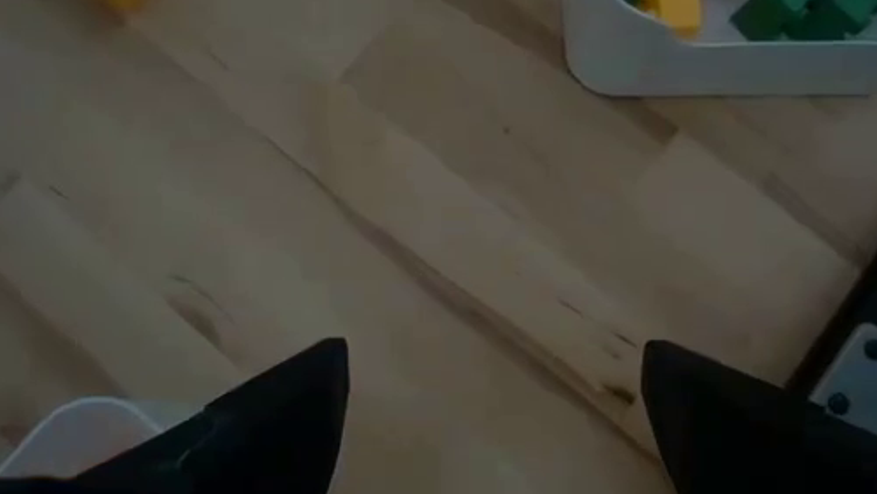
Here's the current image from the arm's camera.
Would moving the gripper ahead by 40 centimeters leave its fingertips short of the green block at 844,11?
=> No
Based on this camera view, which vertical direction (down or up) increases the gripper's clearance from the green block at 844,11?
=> Down
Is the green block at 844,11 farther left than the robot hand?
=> No
